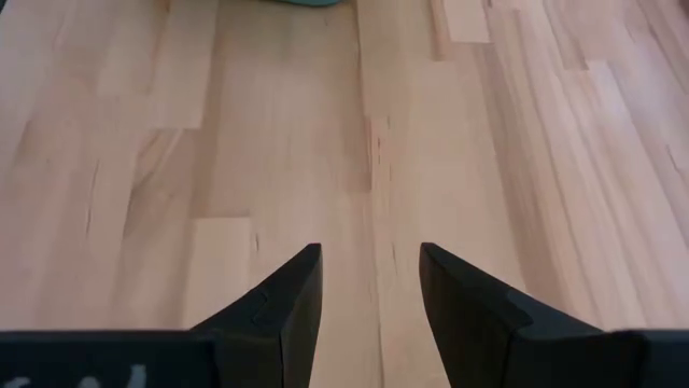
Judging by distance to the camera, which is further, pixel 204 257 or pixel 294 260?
pixel 204 257

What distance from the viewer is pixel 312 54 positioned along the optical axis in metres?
0.328

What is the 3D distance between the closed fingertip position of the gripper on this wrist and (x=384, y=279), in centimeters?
15.0

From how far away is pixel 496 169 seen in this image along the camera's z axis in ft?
0.967

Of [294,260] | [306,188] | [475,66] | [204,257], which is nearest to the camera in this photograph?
[294,260]

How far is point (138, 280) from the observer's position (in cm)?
24.0

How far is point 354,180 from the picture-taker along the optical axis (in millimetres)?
281

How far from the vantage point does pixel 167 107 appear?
29.5 centimetres

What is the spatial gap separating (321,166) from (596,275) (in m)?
0.230

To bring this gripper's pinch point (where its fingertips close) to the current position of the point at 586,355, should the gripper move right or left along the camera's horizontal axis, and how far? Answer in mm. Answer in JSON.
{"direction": "right", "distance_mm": 20}

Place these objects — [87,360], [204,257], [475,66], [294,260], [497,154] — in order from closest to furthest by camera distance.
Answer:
[87,360], [294,260], [204,257], [497,154], [475,66]

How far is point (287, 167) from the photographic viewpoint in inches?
11.06

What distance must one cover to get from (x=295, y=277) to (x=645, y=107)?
1.346 feet

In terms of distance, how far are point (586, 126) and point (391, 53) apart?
194mm

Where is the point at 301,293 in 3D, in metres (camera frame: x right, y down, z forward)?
(-0.008, 0.020, 0.072)

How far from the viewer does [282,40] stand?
0.332m

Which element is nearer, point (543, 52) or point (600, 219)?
point (600, 219)

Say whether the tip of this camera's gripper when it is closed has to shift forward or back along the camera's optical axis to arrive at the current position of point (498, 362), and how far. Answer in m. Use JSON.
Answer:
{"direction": "back", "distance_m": 0.046}

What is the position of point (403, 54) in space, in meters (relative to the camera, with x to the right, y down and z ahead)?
(0.060, -0.137, 0.337)

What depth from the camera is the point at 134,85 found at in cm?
30.0

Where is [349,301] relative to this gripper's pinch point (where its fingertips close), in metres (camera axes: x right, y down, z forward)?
(-0.005, 0.055, 0.136)

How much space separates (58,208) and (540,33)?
1.531ft

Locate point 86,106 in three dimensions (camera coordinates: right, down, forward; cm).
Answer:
(-21.4, -7.5, 28.9)

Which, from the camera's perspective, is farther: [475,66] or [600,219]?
[475,66]

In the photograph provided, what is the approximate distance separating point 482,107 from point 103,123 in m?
0.328

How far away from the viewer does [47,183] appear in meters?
0.261
